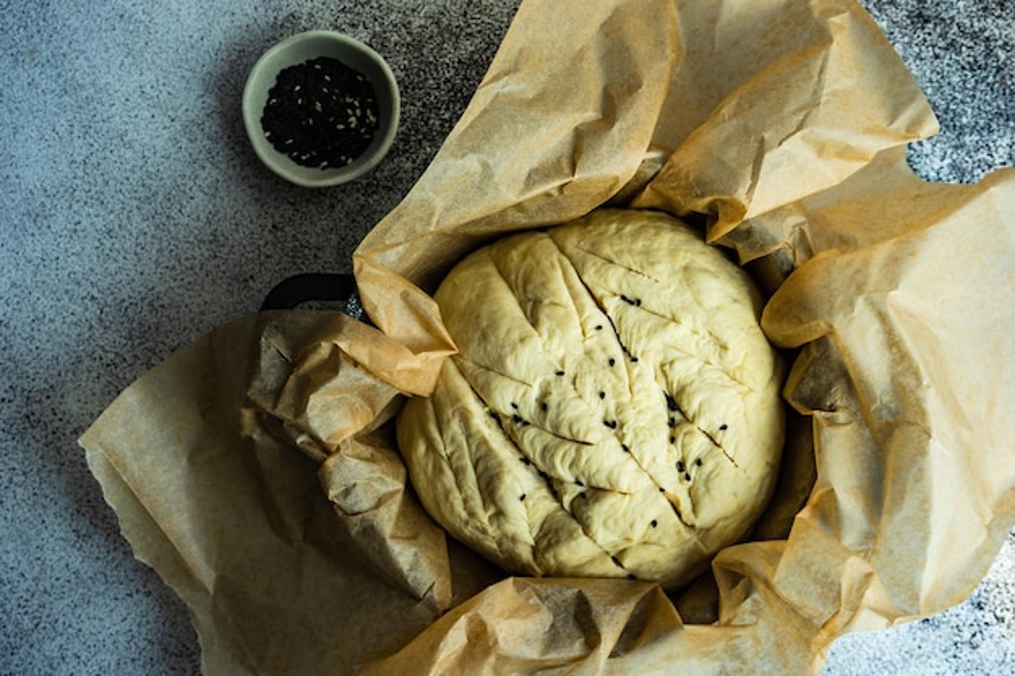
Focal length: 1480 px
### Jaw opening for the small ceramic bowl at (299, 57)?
8.8 cm

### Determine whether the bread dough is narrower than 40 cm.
yes

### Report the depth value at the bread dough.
70.7 cm

